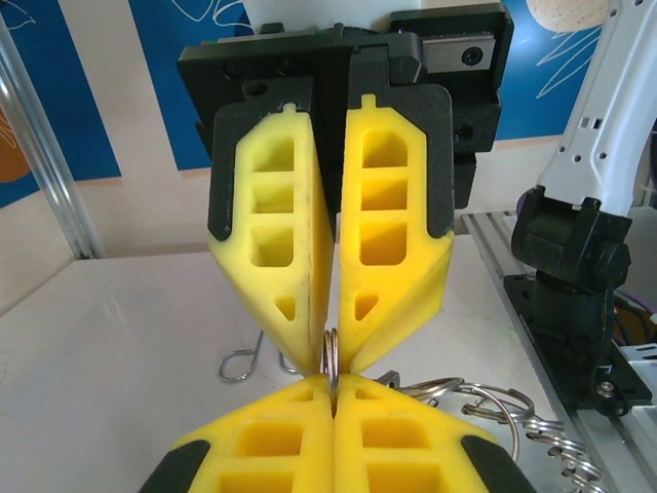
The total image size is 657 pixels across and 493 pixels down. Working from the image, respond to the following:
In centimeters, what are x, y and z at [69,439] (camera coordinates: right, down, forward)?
(-24.6, 18.3, 37.8)

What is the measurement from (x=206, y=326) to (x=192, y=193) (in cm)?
31.5

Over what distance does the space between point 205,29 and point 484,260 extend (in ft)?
1.770

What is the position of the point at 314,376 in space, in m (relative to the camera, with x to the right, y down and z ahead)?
(-0.003, 0.028, 0.088)

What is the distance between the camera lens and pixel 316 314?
0.093 meters

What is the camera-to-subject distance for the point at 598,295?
1.183ft

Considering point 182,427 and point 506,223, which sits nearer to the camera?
point 182,427

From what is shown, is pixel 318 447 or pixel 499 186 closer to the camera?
pixel 318 447

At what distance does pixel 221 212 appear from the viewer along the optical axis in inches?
3.89

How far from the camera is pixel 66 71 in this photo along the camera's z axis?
2.167 ft

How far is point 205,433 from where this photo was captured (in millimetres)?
67

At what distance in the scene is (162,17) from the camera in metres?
0.612

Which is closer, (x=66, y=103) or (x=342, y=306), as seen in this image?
(x=342, y=306)

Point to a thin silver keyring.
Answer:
[330, 353]

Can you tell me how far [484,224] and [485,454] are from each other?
64.8 centimetres

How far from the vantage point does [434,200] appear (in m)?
0.092

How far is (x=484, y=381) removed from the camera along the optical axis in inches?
14.83

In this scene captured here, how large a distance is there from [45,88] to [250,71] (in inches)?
29.71
